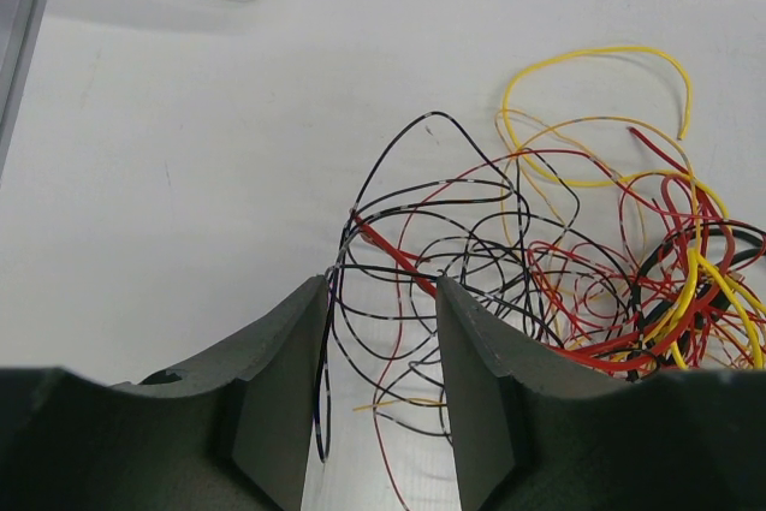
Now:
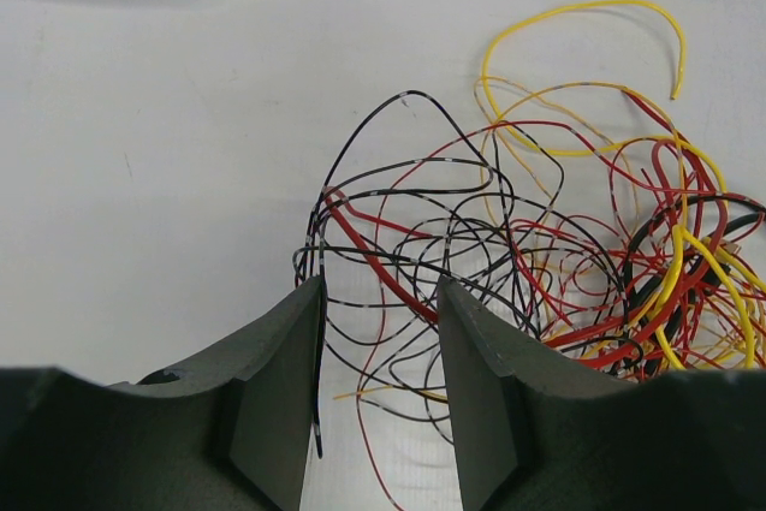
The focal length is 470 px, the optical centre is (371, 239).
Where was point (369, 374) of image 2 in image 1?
[385, 388]
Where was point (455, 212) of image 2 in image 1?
[472, 232]
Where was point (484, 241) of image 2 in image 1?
[499, 259]
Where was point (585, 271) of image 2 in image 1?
[594, 296]
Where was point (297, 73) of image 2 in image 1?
[331, 99]
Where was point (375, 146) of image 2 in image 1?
[401, 168]
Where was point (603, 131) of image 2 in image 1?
[613, 166]
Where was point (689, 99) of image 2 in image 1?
[695, 139]
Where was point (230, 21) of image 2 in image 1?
[271, 48]
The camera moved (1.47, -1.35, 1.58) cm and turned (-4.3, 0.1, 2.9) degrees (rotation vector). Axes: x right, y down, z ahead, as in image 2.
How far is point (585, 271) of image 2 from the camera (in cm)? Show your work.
Same point in image 1: (594, 296)
Lens distortion: small
Corrected for the turn = (594, 296) rotated by (4.3, -0.1, -2.9) degrees = (593, 249)
Shift in y = 249 − 271 = -22 px
Pixels from centre = 249 − 239 = 10 px
Depth = (focal length × move down − pixels from centre × move ahead) / shift = (470 × (-1.35) − 10 × 1.58) / (-22) = (-634.5 − 15.8) / (-22) = -650.3 / (-22) = 29.6 cm
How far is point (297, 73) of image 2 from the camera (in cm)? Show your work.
Same point in image 1: (331, 99)
Lens distortion: small
Corrected for the turn = (331, 99) rotated by (4.3, -0.1, -2.9) degrees = (321, 62)
Shift in x = 321 − 297 = 24 px
Pixels from centre = 321 − 371 = -50 px
Depth = (focal length × move right − pixels from centre × move ahead) / shift = (470 × 1.47 − (-50) × 1.58) / 24 = (690.9 − (-79)) / 24 = 769.9 / 24 = 32.1 cm
